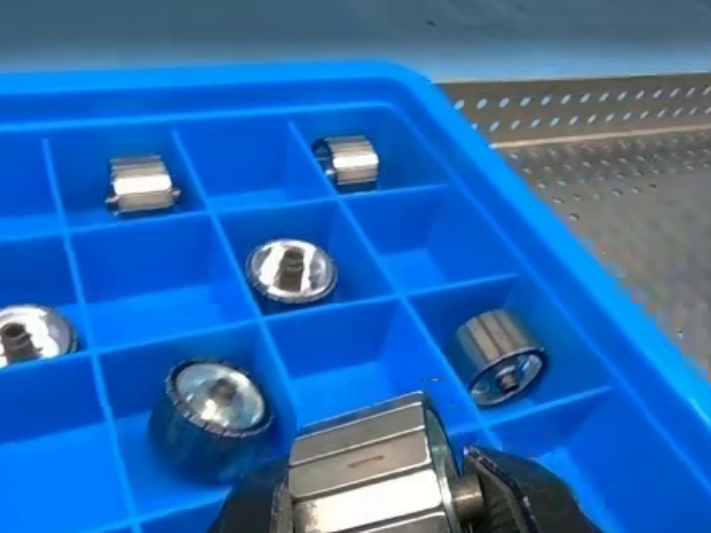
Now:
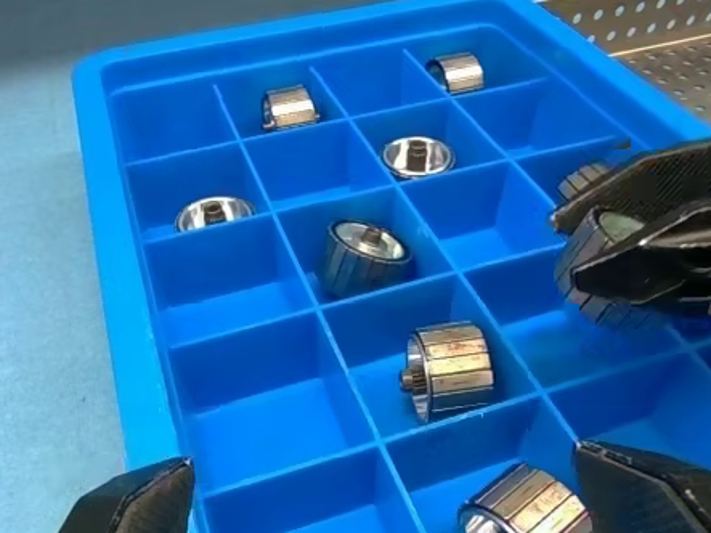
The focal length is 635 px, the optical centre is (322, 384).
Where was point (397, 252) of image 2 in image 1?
[255, 413]
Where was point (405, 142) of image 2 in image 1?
[279, 246]
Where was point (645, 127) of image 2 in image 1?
[555, 276]
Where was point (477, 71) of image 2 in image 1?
[371, 160]
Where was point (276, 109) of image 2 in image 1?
[122, 185]
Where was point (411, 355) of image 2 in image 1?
out of view
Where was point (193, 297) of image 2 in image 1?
out of view
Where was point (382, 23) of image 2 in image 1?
[264, 90]
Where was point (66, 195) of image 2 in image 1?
out of view
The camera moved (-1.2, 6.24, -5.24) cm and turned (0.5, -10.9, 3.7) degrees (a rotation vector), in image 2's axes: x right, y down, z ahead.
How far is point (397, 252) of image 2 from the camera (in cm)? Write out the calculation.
Same point in image 1: (255, 413)
Lens distortion: small
Corrected for the turn = (255, 413) rotated by (-0.5, 10.9, -3.7) degrees = (378, 419)
Disparity in y = 419 - 252 = 167 px
Pixels from centre = 419 - 384 = 35 px
Depth = (focal length * move down - pixels from centre * move ahead) / disparity = (635 * 6.24 - 35 * (-5.24)) / 167 = (3962.4 - (-183.4)) / 167 = 4145.8 / 167 = 24.8 cm
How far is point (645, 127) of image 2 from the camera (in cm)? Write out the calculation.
Same point in image 1: (555, 276)
Lens distortion: small
Corrected for the turn = (555, 276) rotated by (-0.5, 10.9, -3.7) degrees = (695, 251)
Disparity in y = 251 - 127 = 124 px
Pixels from centre = 251 - 384 = -133 px
Depth = (focal length * move down - pixels from centre * move ahead) / disparity = (635 * 6.24 - (-133) * (-5.24)) / 124 = (3962.4 - 696.92) / 124 = 3265.48 / 124 = 26.3 cm
